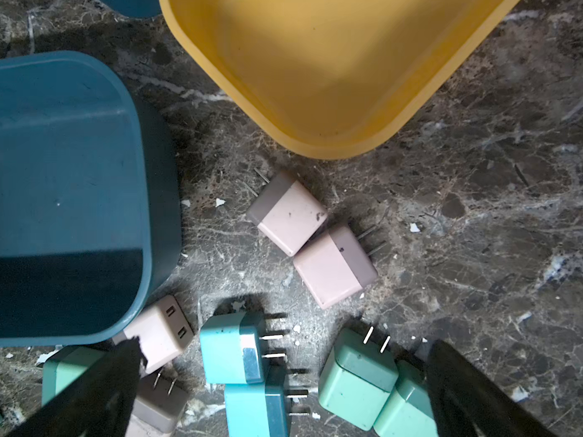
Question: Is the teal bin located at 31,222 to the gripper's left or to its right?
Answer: left

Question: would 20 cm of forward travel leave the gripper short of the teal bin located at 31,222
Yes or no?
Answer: no

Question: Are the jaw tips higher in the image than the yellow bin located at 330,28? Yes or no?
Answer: no

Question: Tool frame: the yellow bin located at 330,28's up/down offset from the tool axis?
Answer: up by 9.5 cm

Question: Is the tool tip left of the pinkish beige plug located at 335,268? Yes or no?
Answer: yes

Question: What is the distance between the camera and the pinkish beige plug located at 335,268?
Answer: 18.9 cm

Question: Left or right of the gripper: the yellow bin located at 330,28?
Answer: right

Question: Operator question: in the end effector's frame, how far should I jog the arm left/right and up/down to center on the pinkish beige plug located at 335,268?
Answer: right by 3.6 cm / down by 4.0 cm

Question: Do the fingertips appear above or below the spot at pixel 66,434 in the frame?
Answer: above

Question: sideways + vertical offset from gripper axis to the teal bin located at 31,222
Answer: left by 21.6 cm / down by 4.3 cm

